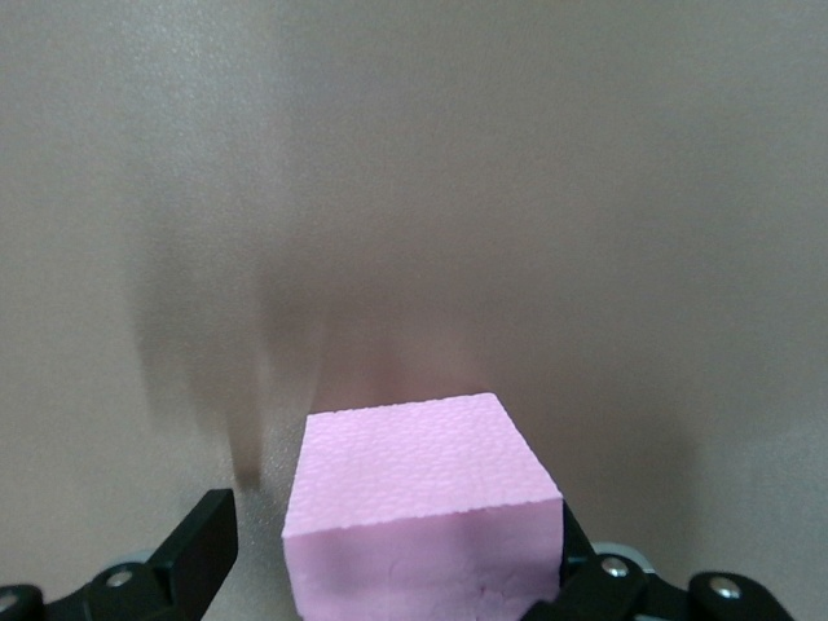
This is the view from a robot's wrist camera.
Prompt: Checking alignment with the pink cube at column 421, row 519: does the arm go left or right? Reply in plain English.
Response: The side of the gripper that the pink cube at column 421, row 519 is on is the right.

